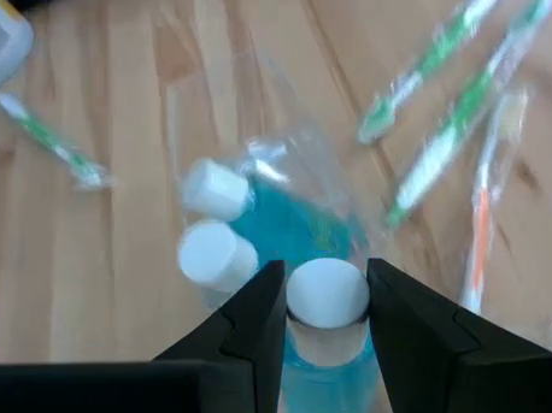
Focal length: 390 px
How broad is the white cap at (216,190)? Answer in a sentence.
The span of the white cap at (216,190) from edge to edge is 0.028 metres.

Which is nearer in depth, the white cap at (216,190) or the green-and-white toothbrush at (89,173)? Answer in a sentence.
Of the white cap at (216,190) and the green-and-white toothbrush at (89,173), the lower depth value goes to the white cap.

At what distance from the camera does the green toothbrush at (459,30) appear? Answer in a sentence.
In this image, the depth of the green toothbrush at (459,30) is roughly 0.268 metres.

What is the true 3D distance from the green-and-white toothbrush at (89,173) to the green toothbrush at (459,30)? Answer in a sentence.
The green-and-white toothbrush at (89,173) and the green toothbrush at (459,30) are 0.283 metres apart.

